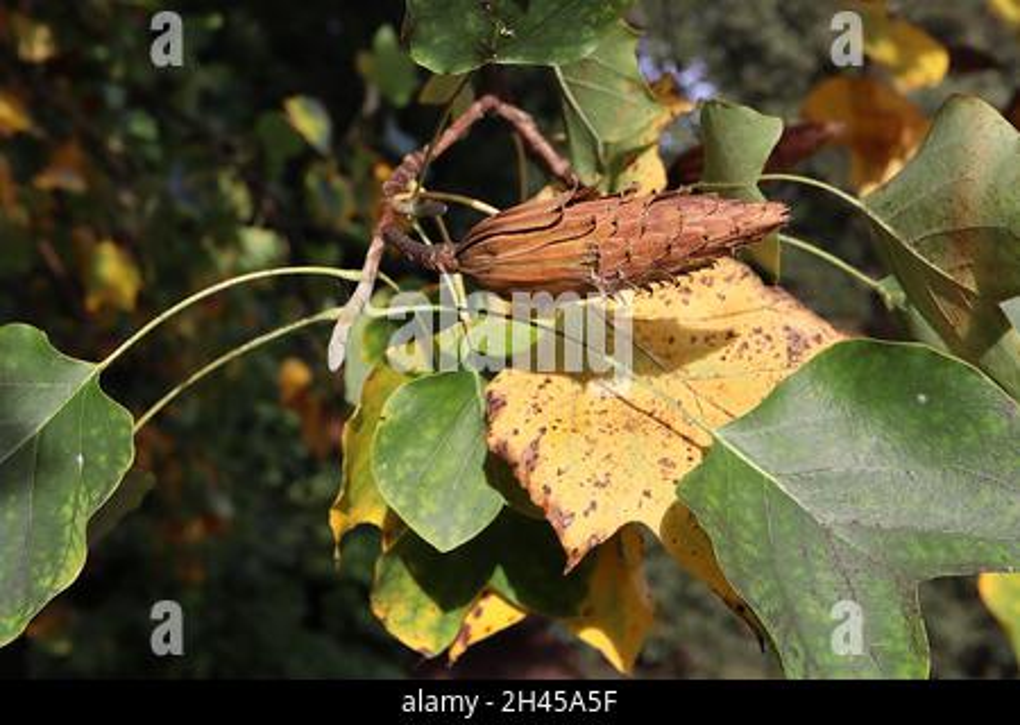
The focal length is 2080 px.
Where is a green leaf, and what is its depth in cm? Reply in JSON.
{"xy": [465, 574], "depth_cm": 47.6}
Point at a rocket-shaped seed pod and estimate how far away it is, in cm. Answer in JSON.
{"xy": [597, 241], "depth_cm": 40.0}
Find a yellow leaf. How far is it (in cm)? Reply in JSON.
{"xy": [656, 413], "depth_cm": 43.4}
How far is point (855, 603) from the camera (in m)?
0.393
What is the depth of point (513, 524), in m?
0.477
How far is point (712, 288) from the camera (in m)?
0.462
